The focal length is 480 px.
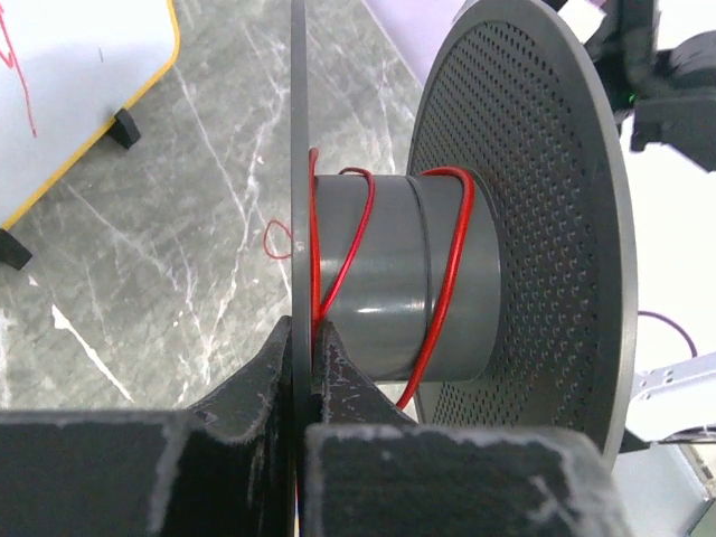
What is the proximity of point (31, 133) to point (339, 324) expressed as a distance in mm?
329

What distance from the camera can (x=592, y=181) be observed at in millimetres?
108

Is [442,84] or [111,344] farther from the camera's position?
[111,344]

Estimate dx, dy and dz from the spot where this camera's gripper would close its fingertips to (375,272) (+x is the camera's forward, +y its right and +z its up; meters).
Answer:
(-0.005, 0.019, 0.017)

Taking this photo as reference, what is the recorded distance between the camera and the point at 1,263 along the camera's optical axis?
14.07 inches

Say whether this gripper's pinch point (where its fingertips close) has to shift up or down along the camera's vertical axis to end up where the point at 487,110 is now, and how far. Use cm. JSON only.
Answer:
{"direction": "up", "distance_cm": 6.8}

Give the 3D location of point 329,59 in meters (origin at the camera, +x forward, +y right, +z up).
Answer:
(0.651, -0.039, 0.282)

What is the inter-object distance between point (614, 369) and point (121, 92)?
449 millimetres

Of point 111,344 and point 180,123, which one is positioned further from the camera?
point 180,123

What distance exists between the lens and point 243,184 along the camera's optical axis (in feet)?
1.679

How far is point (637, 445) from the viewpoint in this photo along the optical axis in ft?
1.815

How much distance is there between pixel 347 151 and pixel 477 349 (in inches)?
19.50

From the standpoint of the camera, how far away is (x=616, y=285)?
0.102 m

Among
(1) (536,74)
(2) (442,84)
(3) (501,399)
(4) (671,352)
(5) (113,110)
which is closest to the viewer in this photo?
(1) (536,74)

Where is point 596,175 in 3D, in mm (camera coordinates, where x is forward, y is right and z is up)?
(106, 51, 20)

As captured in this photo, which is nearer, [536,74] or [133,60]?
[536,74]

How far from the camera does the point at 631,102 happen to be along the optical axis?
343mm

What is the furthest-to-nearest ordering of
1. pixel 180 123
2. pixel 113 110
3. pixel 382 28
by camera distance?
pixel 382 28
pixel 180 123
pixel 113 110

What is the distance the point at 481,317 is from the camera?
153mm

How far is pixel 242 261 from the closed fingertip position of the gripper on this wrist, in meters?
0.352

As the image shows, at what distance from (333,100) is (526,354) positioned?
558 millimetres

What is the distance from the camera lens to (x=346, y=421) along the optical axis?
0.074 metres

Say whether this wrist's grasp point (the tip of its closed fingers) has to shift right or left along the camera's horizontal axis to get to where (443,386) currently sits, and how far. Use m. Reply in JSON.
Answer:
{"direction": "right", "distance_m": 0.048}

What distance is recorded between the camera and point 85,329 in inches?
14.97

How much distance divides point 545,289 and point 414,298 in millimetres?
38

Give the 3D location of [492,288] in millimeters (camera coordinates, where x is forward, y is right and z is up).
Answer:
(150, 41, -6)
